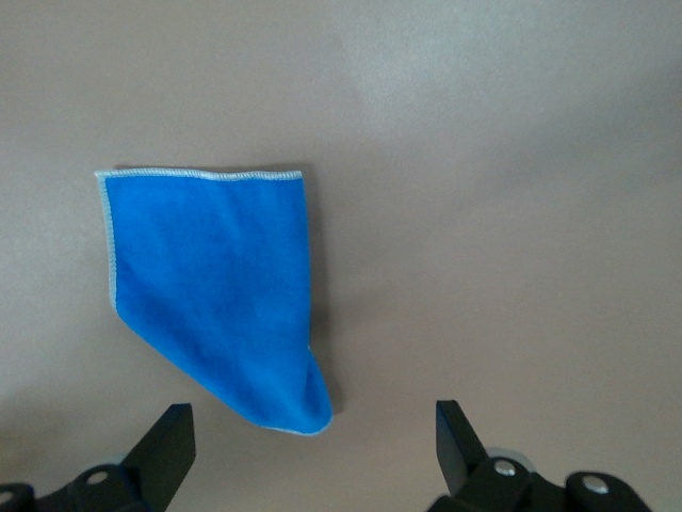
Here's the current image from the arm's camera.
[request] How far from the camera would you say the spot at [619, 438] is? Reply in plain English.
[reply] The spot at [619, 438] sits about 39.9 cm away.
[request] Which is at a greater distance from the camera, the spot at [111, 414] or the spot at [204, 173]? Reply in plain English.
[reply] The spot at [111, 414].
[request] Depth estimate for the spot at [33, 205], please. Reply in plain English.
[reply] It's about 34.7 cm away.
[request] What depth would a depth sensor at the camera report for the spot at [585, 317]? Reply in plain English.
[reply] I'd estimate 36.0 cm.
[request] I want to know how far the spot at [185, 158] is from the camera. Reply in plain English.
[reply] Roughly 33.0 cm from the viewpoint.
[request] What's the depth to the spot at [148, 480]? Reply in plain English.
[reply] I'd estimate 11.6 cm.
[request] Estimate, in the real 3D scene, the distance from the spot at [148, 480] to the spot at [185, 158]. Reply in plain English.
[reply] Approximately 26.7 cm.
